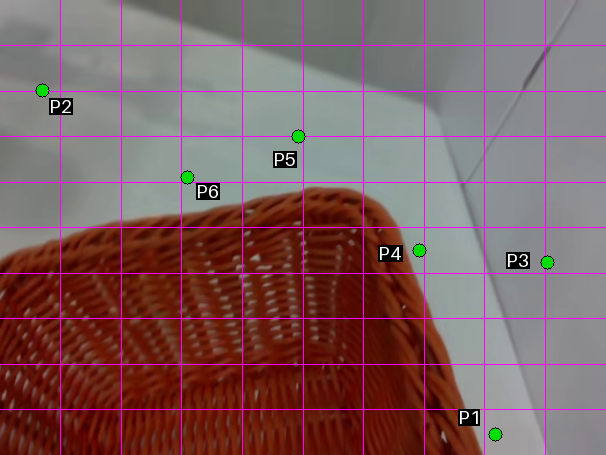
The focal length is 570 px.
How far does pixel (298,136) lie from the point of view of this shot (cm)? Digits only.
63.8
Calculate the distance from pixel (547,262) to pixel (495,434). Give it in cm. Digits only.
14.3
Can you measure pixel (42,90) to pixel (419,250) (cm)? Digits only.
38.7
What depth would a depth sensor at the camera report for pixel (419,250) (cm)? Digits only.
54.3
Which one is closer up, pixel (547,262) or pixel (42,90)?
pixel (547,262)
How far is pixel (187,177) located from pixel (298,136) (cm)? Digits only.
16.5
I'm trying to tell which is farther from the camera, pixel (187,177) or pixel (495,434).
pixel (187,177)
